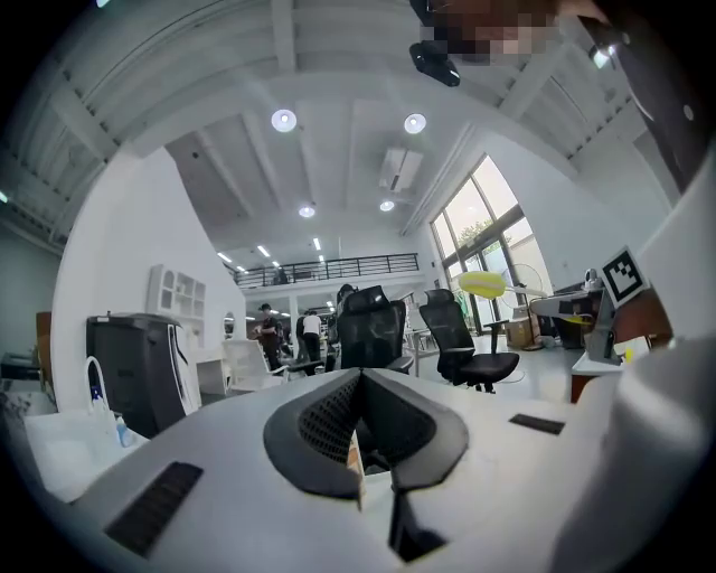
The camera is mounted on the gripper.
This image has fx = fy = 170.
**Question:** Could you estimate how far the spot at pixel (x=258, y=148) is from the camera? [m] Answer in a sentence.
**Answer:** Seen from the camera, the spot at pixel (x=258, y=148) lies at a depth of 3.57 m.

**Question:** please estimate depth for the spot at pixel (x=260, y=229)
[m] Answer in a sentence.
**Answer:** The estimated depth of the spot at pixel (x=260, y=229) from the camera is 6.14 m.

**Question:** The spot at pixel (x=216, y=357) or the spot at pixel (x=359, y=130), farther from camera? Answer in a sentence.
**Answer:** Comparing the spot at pixel (x=216, y=357) with the spot at pixel (x=359, y=130), the object at greater depth is the spot at pixel (x=359, y=130).

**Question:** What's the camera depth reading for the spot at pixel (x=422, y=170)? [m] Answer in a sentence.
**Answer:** The distance between the lens and the spot at pixel (x=422, y=170) is 4.67 m.

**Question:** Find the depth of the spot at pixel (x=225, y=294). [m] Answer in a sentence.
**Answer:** The spot at pixel (x=225, y=294) has a depth from the camera of 3.08 m.

